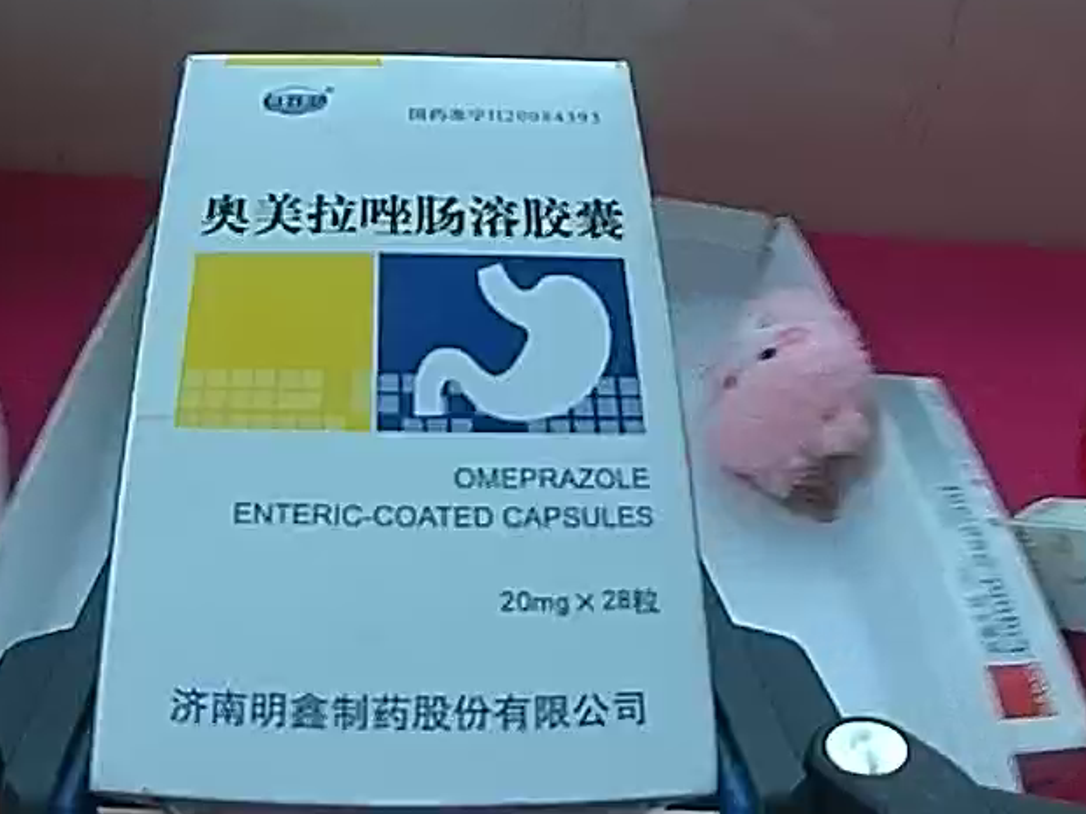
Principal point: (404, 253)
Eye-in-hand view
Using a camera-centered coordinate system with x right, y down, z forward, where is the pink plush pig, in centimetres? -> (12.4, 4.3, 32.4)
